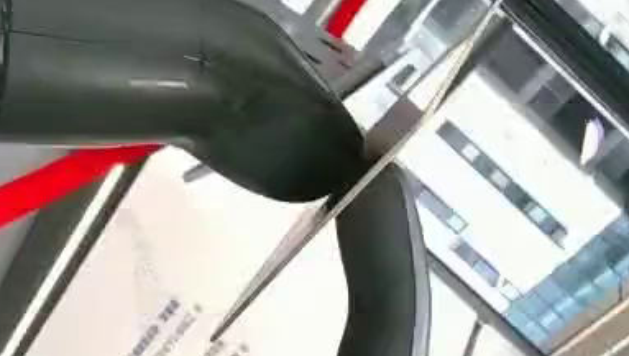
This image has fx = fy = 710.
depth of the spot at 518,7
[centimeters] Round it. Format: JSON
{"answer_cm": 312}
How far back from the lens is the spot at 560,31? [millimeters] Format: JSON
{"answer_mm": 3031}
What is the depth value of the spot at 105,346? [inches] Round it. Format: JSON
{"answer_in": 143}
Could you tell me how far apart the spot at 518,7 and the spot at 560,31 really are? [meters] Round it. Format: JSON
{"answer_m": 0.22}
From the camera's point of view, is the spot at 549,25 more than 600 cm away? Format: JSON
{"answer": false}
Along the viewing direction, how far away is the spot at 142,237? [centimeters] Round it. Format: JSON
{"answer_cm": 352}
